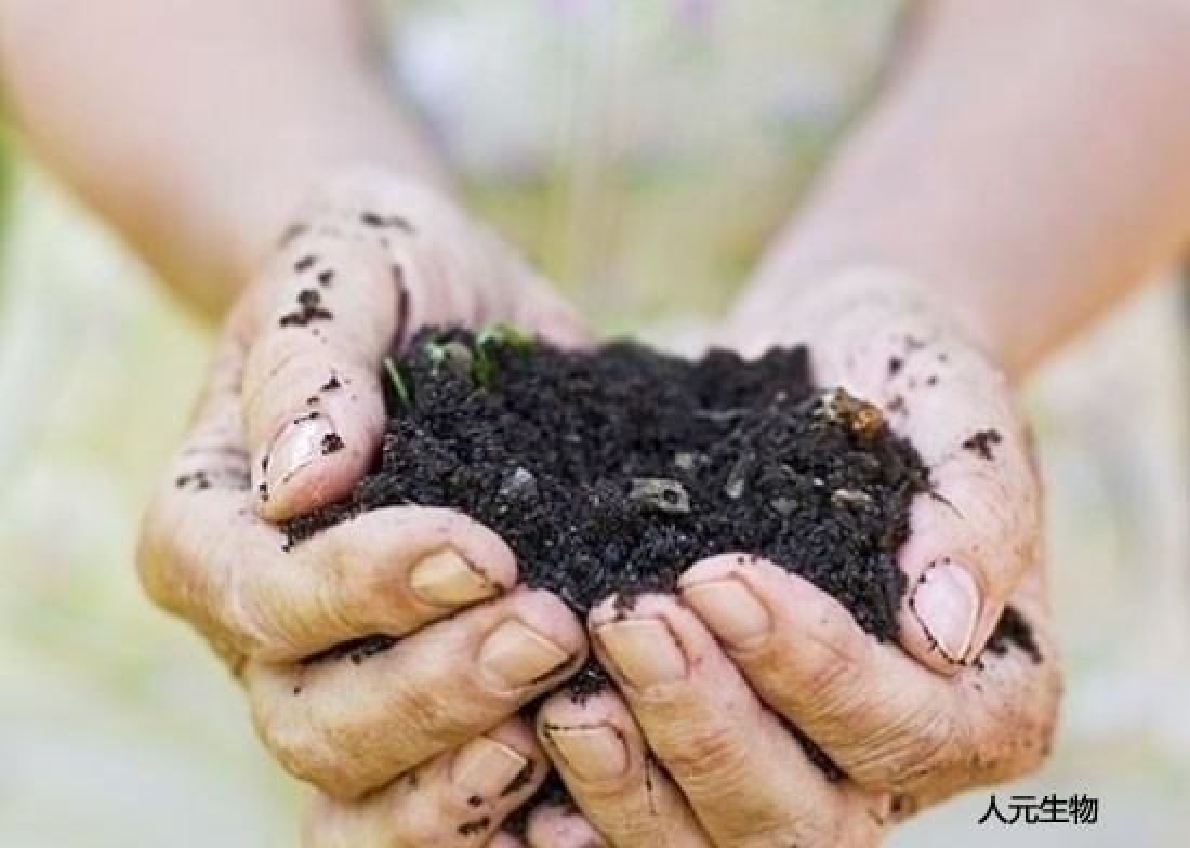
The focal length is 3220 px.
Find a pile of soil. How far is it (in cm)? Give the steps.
Location: (643, 472)
Opposite edges: (390, 433), (1026, 628)
Size in the image = sqrt((1026 - 390)^2 + (628 - 433)^2) = 665 px
Physical size: about 11.5 cm
Depth = focal length * physical size / size in the image = 3220 * 11.5 / 665 = 55.7 cm
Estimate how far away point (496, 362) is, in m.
0.591
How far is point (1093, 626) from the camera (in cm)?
74.1
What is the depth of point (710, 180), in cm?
74.2
